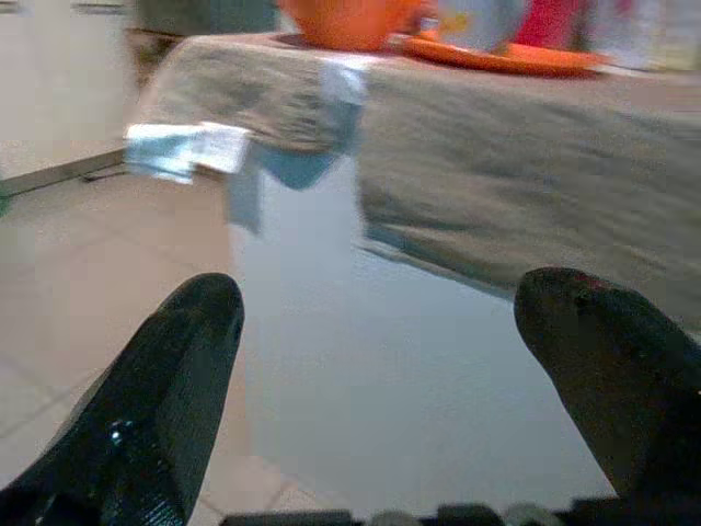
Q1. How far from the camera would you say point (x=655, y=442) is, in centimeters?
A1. 6.5 centimeters

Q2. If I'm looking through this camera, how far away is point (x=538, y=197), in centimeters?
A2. 37.9 centimeters

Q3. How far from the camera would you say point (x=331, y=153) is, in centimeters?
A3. 48.2 centimeters

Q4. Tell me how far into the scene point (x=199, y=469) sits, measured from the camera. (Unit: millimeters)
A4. 78 millimeters

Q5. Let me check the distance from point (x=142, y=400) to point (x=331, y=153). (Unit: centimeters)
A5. 44.2 centimeters

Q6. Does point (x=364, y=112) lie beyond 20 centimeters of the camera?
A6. yes

